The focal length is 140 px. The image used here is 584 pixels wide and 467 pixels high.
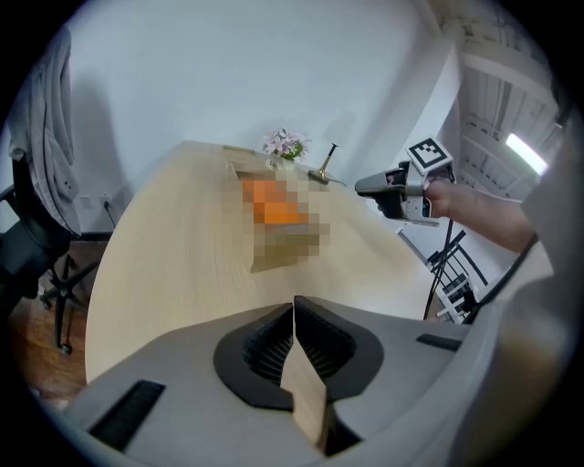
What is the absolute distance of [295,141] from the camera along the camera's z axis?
45.2 cm

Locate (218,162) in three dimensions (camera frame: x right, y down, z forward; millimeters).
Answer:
(-277, -257, 441)

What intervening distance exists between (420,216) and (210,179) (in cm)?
49.3

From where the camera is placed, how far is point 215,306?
14.4 centimetres

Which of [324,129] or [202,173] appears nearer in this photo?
[202,173]

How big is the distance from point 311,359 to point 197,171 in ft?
1.623

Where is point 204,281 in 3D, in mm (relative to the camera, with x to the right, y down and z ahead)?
(-118, 66, 159)

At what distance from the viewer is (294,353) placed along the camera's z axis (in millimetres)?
138

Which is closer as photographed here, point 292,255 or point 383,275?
point 292,255

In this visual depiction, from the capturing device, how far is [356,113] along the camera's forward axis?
0.764 metres

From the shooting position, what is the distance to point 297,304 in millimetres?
98

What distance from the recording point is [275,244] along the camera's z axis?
17.8 cm

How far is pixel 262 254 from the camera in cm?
17.9

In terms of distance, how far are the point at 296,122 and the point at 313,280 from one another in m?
0.868

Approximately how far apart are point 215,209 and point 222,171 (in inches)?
8.27

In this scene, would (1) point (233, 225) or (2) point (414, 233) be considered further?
(2) point (414, 233)

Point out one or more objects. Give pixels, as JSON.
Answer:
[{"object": "pack", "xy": [266, 194]}]

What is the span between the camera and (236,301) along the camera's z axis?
0.160m
